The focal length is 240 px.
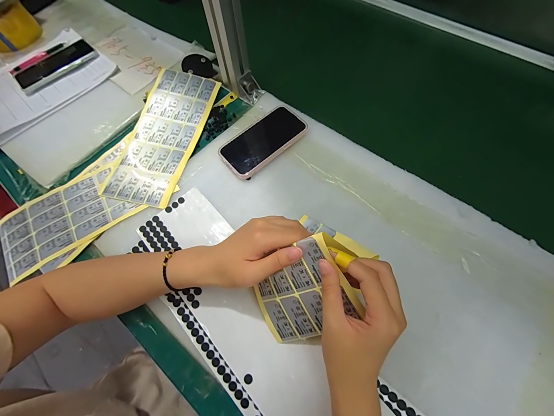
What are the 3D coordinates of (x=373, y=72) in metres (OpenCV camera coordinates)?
(0.321, -0.450, 0.806)

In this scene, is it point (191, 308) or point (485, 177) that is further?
point (485, 177)

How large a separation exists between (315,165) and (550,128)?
0.855 m

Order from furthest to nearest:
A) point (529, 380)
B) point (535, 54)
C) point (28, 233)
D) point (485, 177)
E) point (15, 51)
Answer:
point (485, 177) → point (15, 51) → point (535, 54) → point (28, 233) → point (529, 380)

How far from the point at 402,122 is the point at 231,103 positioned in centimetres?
73.2

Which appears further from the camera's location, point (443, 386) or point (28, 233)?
point (28, 233)

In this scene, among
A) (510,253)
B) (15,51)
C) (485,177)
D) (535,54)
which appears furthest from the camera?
(485,177)

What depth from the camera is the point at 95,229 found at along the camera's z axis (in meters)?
0.372

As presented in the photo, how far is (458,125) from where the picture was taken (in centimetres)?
86.6

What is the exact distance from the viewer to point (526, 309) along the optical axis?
0.989 feet

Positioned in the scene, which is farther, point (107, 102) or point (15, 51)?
point (15, 51)

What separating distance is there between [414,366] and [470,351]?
0.221 feet

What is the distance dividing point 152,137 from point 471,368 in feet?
1.864

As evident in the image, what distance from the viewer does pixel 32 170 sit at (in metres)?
0.409

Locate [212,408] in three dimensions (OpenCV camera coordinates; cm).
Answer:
(-7.6, 23.6, 28.4)

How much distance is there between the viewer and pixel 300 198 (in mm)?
379

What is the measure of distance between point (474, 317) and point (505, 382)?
6.7 centimetres

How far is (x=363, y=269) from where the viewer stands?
21.2 centimetres

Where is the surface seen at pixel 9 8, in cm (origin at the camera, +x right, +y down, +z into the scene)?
(-58.1, -43.4, 52.7)

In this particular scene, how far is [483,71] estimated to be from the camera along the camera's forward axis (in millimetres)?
756

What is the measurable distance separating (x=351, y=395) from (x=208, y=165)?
1.154ft

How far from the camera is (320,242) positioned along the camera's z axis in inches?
9.25

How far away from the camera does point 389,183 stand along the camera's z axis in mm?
377
